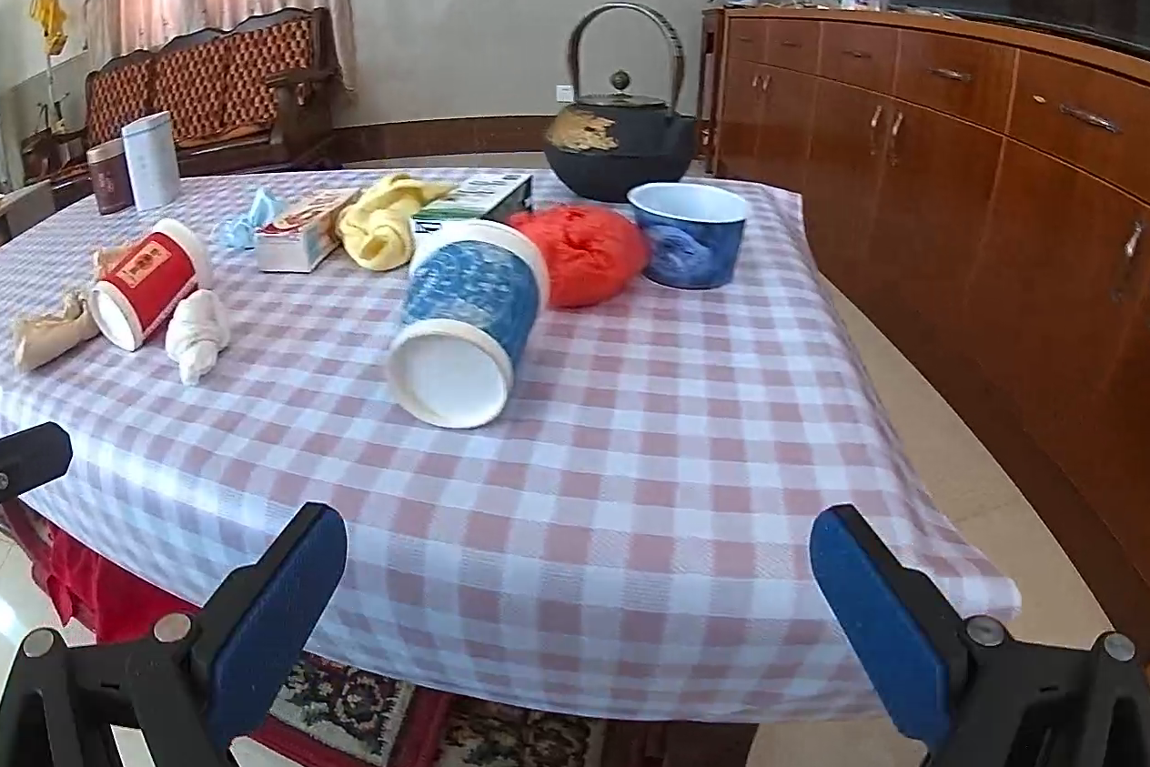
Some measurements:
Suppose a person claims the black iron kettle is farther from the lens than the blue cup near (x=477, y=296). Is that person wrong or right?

right

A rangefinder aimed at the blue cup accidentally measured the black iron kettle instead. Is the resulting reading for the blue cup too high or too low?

too high

